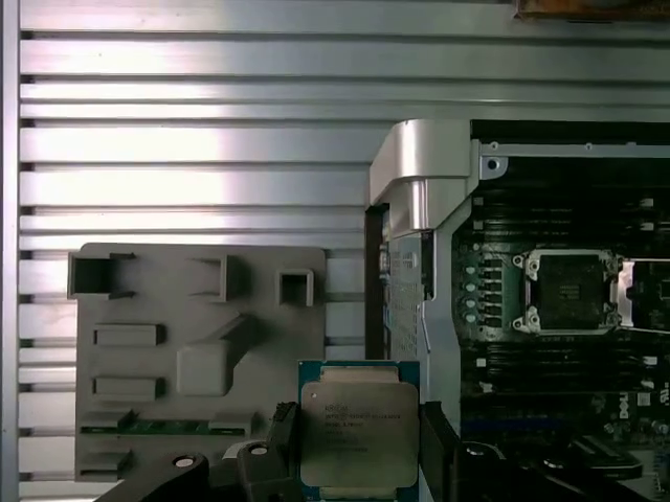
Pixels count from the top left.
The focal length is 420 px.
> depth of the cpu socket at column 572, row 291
36.2 centimetres
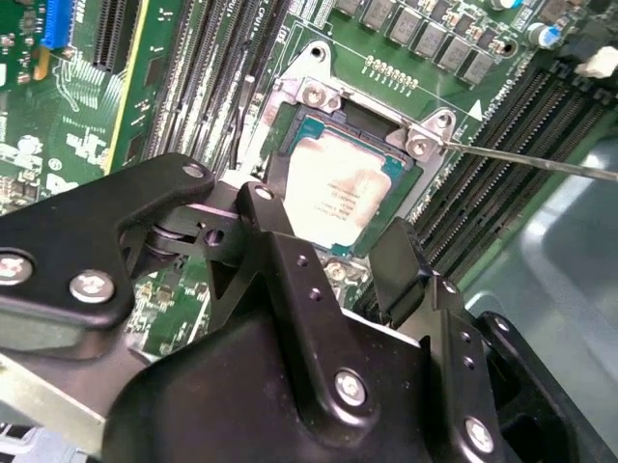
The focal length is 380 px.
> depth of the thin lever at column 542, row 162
10.7 centimetres
